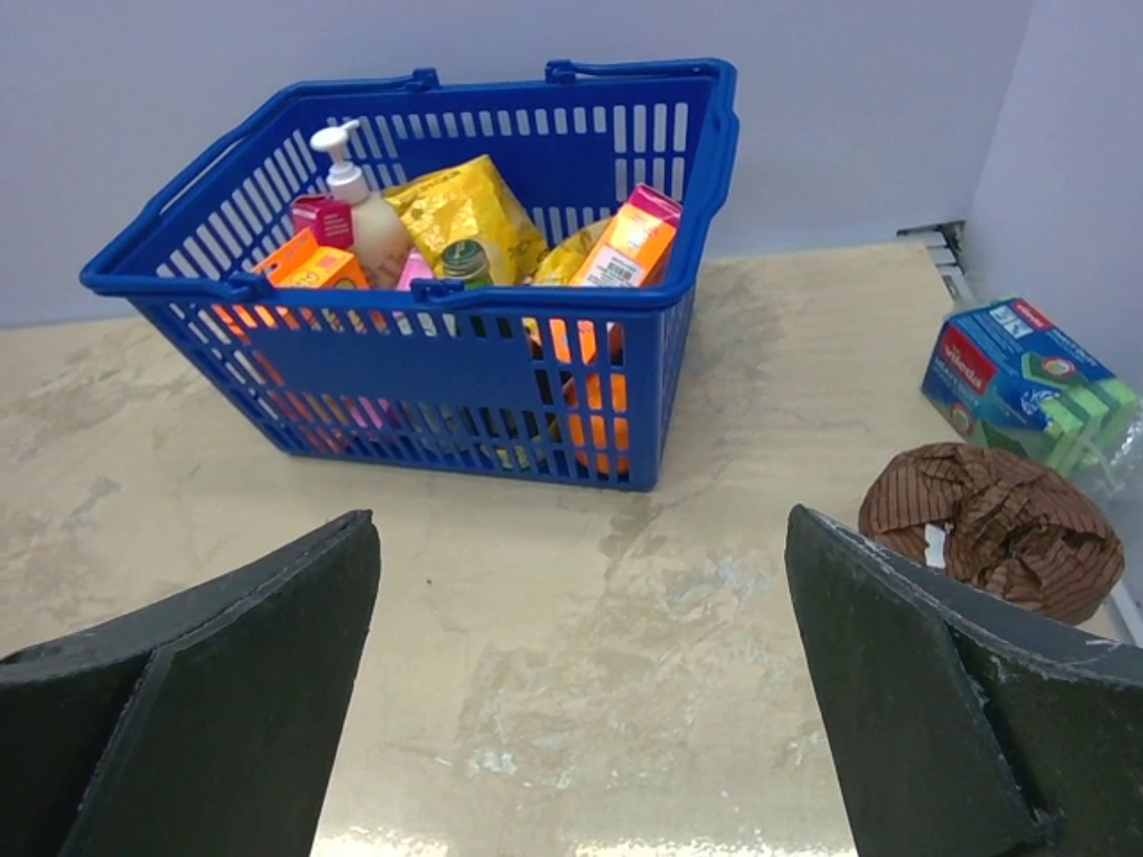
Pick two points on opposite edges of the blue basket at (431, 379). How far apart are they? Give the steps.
Actual size ≈ 32.5 cm
Edge pixels: (383, 462), (422, 69)
Size in the image = sqrt((422 - 383)^2 + (462 - 69)^2) = 395 px
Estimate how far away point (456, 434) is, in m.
0.511
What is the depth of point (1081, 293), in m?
0.496
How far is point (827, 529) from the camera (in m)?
0.125
